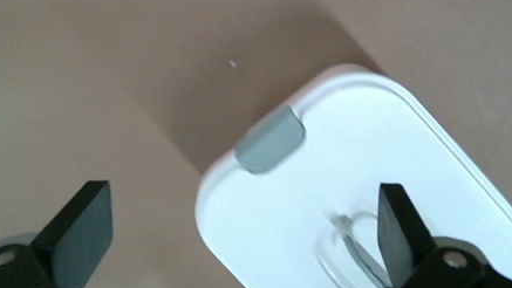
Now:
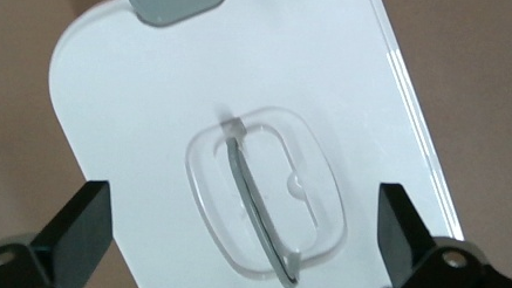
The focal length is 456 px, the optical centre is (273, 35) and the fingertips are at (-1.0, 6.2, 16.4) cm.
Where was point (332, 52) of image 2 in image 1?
[394, 148]
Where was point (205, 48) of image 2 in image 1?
[303, 175]
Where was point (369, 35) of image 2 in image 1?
[417, 128]
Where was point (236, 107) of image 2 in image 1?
[339, 208]
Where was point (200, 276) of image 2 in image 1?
out of view
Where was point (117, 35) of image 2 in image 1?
[239, 188]
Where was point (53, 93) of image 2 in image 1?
[207, 239]
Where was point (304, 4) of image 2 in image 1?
[362, 122]
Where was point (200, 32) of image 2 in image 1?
[296, 166]
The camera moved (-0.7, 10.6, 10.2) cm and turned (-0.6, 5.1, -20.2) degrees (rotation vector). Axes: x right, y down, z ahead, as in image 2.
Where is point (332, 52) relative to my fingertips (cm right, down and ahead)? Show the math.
Match in image 1: (394, 148)
Lens distortion: small
With the camera's turn undone = (394, 148) rotated by (0.6, -5.1, 20.2) degrees = (308, 169)
Parallax in y = 169 - 52 = 117 px
Pixels from centre = 169 - 35 = 134 px
Depth = (focal length * move down - pixels from centre * move ahead) / parallax = (456 * 10.6 - 134 * 10.2) / 117 = (4833.6 - 1366.8) / 117 = 3466.8 / 117 = 29.6 cm
Right of the camera = (x - centre x) * depth / focal length = (332 - 273) * 29.6 / 456 = 3.8 cm
Down from the camera = (y - centre y) * depth / focal length = (52 - 35) * 29.6 / 456 = 1.1 cm
From the fingertips = (right, down, depth) - fingertips = (3.8, 1.1, 29.6) - (-1.0, 6.2, 16.4) = (4.8, -5.1, 13.2) cm
Is that point where the fingertips would close? no
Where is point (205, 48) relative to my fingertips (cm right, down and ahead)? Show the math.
Match in image 1: (303, 175)
Lens distortion: small
With the camera's turn undone = (303, 175) rotated by (0.6, -5.1, 20.2) degrees = (214, 165)
Parallax in y = 165 - 48 = 117 px
Pixels from centre = 165 - 35 = 130 px
Depth = (focal length * move down - pixels from centre * move ahead) / parallax = (456 * 10.6 - 130 * 10.2) / 117 = (4833.6 - 1326) / 117 = 3507.6 / 117 = 30.0 cm
Right of the camera = (x - centre x) * depth / focal length = (205 - 273) * 30.0 / 456 = -4.5 cm
Down from the camera = (y - centre y) * depth / focal length = (48 - 35) * 30.0 / 456 = 0.9 cm
From the fingertips = (right, down, depth) - fingertips = (-4.5, 0.9, 30.0) - (-1.0, 6.2, 16.4) = (-3.5, -5.3, 13.6) cm
Is that point where the fingertips would close? no
